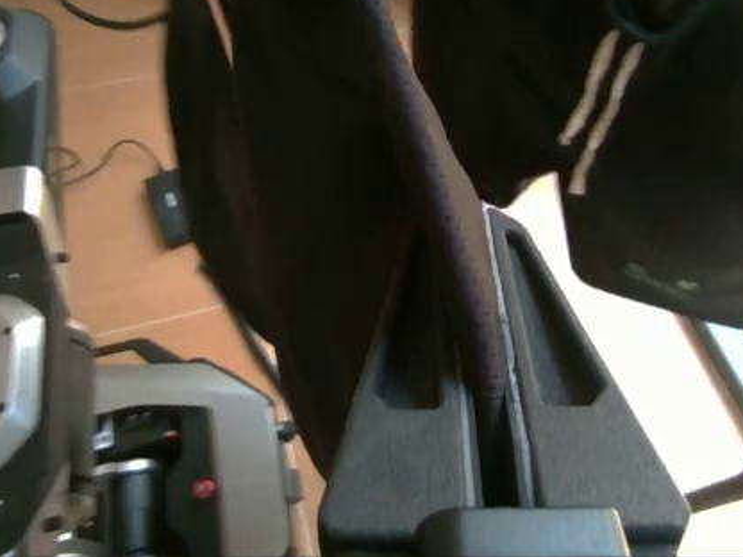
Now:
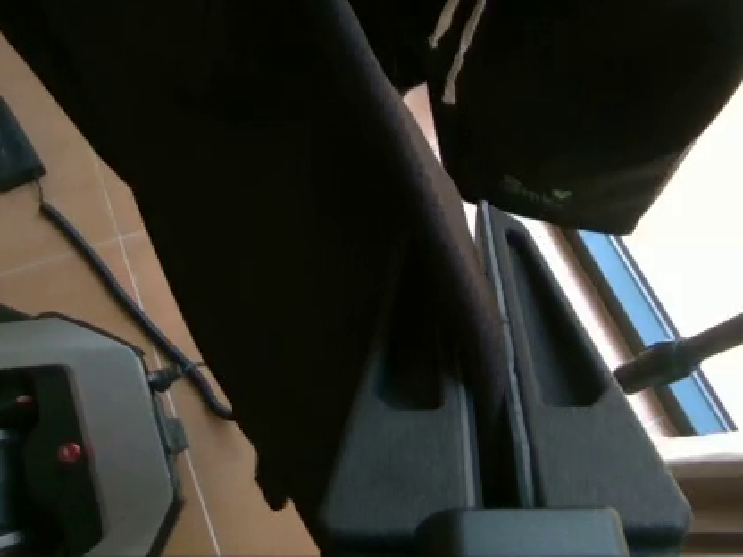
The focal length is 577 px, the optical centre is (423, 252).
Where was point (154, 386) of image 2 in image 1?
[281, 436]
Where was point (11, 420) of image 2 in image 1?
[160, 452]
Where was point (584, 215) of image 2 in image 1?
[711, 306]
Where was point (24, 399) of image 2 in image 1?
[172, 433]
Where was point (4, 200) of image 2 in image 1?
[172, 256]
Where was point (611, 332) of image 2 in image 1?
out of view
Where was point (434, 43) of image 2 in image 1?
[565, 141]
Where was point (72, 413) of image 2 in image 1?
[209, 452]
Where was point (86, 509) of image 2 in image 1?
[211, 544]
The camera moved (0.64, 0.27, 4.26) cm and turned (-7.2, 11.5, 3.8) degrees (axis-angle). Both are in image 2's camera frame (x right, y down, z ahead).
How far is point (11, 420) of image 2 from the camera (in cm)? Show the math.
In image 1: (160, 452)
Lens distortion: too large to triangulate
Depth ≈ 86.5 cm
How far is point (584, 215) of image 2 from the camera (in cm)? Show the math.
In image 1: (711, 306)
Lens distortion: small
With the camera's turn undone = (711, 306) rotated by (7.2, -11.5, -3.8) degrees = (578, 218)
Disparity in x = 578 - 584 = -6 px, too small to triangulate
Depth ≈ 67.1 cm
